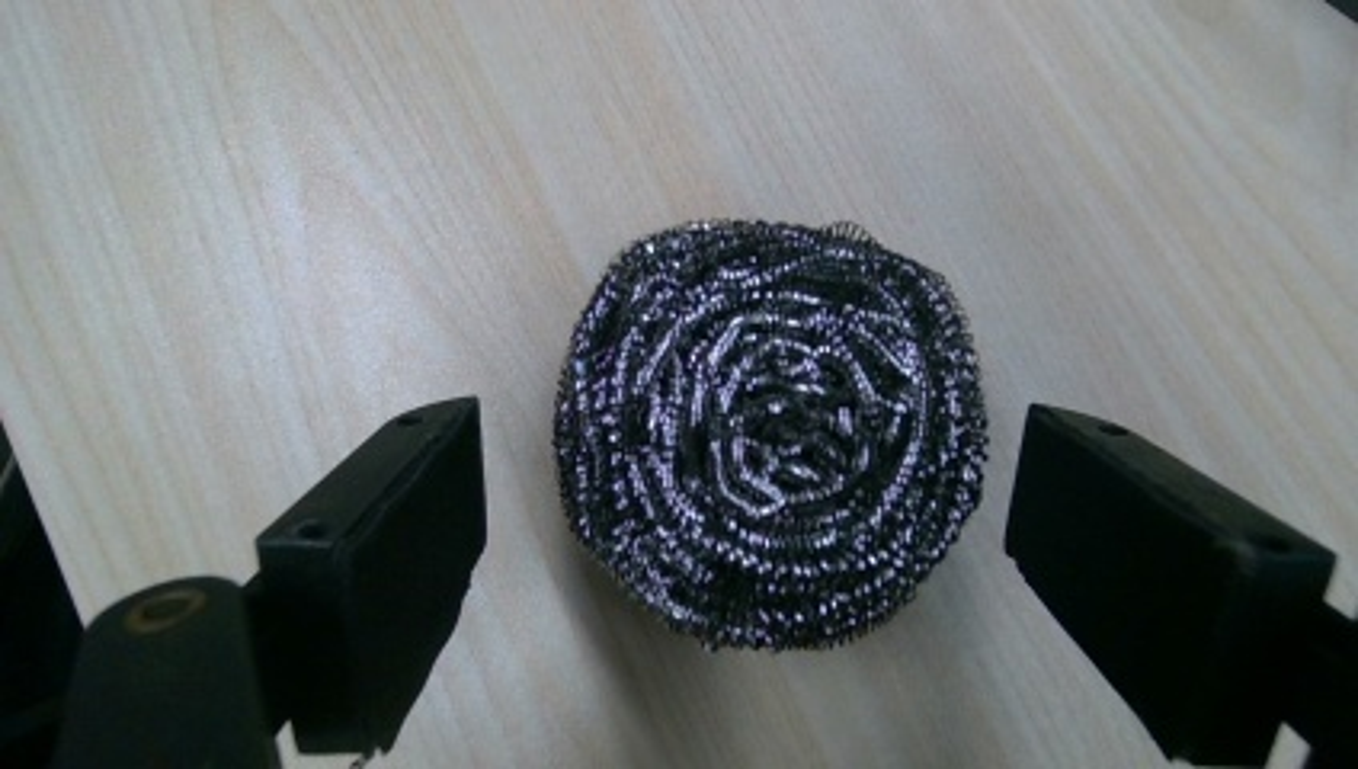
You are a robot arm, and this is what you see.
Prompt: Jaw opening for the round steel-wool scourer? Measure in mm. Reply in plain English.
Response: About 56 millimetres.

Prompt: Camera distance of the round steel-wool scourer? Measure in mm. Reply in plain English.
Response: Approximately 87 millimetres.

